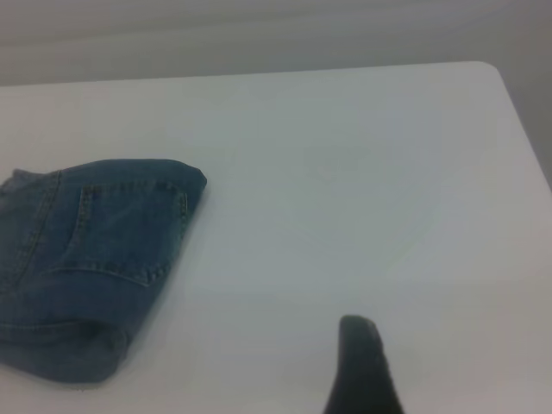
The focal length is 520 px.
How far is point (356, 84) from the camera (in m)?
0.725
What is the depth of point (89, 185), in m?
0.557
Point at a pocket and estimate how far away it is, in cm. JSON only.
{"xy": [131, 223], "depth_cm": 52.0}
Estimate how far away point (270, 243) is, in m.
0.559
